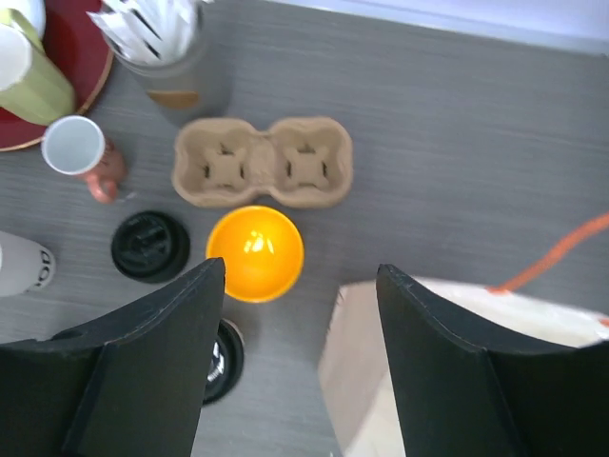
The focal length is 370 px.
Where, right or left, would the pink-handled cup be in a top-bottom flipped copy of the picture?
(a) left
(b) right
(a)
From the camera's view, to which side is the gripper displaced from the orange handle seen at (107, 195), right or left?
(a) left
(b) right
(b)
